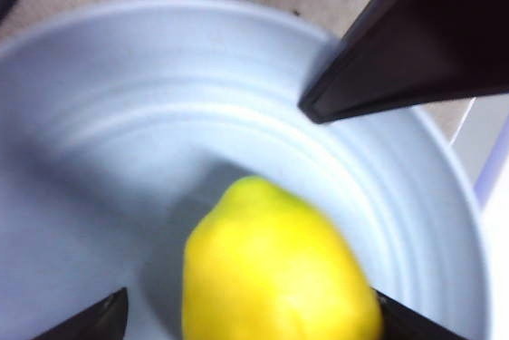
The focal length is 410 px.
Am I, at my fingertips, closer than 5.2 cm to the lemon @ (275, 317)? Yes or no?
Yes

